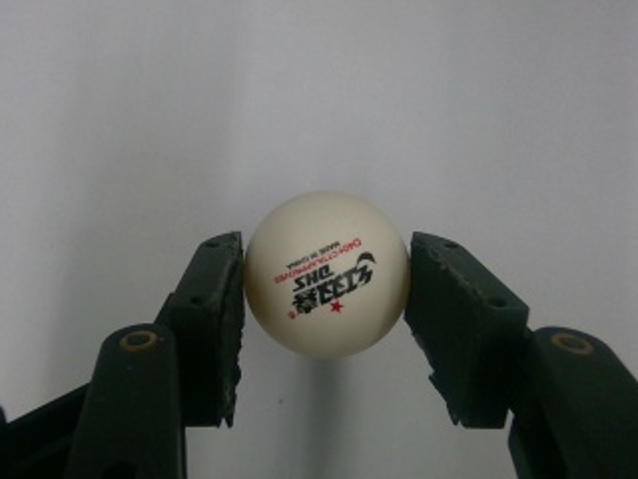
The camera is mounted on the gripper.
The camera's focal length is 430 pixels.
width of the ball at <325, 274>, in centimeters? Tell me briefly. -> About 3 cm, judging by the image.
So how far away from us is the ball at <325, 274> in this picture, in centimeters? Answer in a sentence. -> The camera is 8 cm from the ball at <325, 274>.
